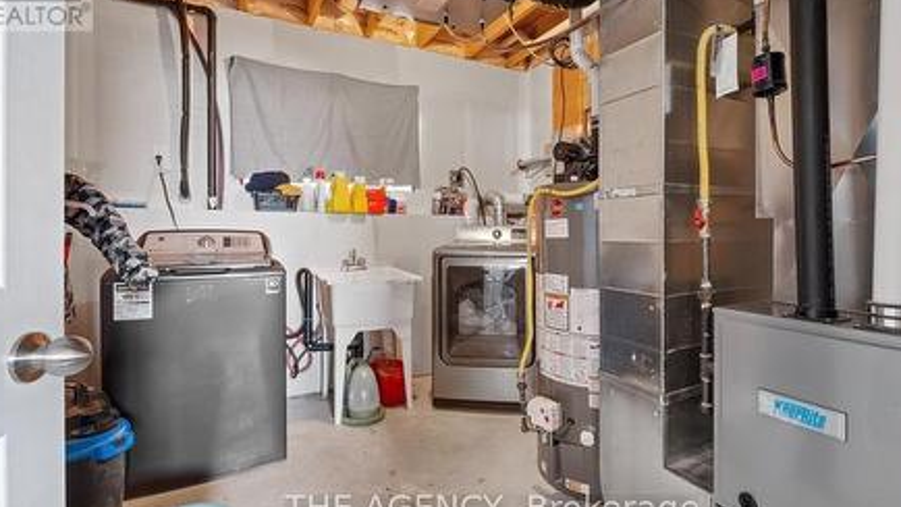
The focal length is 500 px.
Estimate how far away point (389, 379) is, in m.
3.15
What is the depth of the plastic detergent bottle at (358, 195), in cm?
347.1
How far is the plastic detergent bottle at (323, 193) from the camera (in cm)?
337.5
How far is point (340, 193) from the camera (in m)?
3.40
